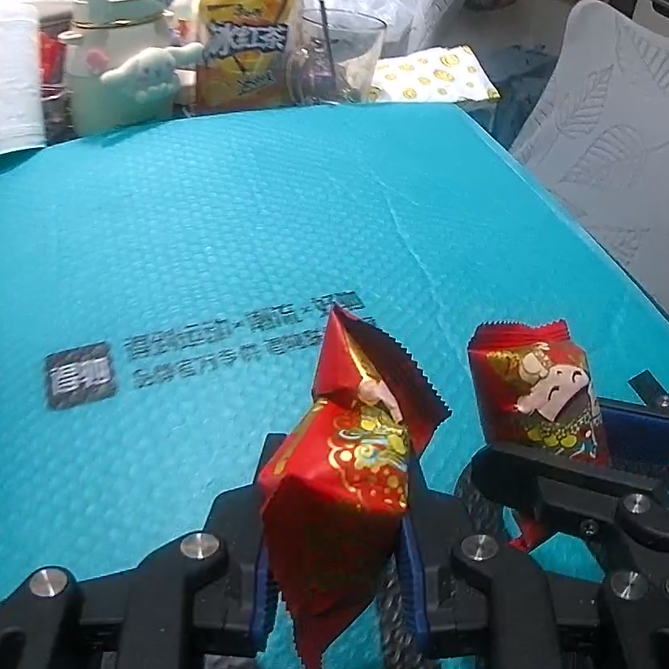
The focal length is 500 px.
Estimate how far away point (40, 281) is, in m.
0.264
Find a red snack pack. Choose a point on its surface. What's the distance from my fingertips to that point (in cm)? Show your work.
Where the fingertips would meet: pixel (332, 454), depth ≈ 13.1 cm
Red snack pack: pixel (334, 484), depth ≈ 8.8 cm
Forward = object depth − fingertip depth = 8.8 − 13.1 = -4.3 cm
Right of the fingertips ≈ 0.0 cm
Down from the fingertips ≈ -0.6 cm
Total distance = √(forward² + right² + down²) = √((-4.3)² + 0.0² + (-0.6)²) = 4.3 cm
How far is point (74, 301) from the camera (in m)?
0.260
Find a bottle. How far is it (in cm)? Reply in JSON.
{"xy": [248, 10], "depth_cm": 35.9}
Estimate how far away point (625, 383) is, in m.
0.278
